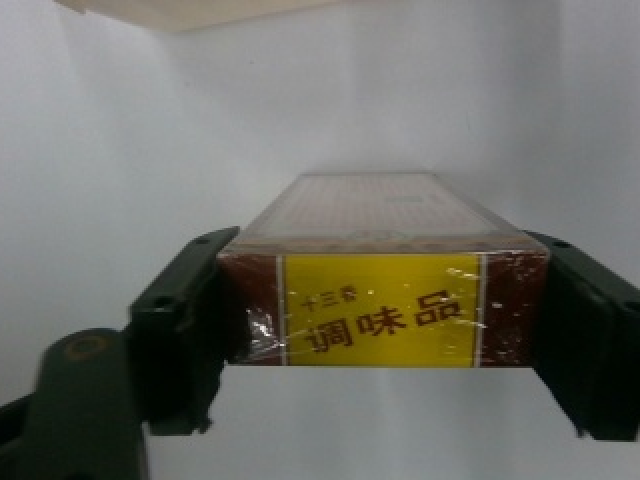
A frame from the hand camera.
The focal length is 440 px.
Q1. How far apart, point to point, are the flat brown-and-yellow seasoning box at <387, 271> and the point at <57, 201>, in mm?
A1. Best guess: 193 mm.

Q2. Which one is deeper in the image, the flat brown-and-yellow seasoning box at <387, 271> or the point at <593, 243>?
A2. The point at <593, 243>.

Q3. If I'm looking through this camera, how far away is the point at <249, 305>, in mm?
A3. 77 mm from the camera.

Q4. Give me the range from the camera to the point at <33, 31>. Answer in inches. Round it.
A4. About 7 in.

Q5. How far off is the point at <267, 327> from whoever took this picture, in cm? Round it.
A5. 8 cm from the camera.

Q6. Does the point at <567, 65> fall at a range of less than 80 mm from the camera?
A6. no

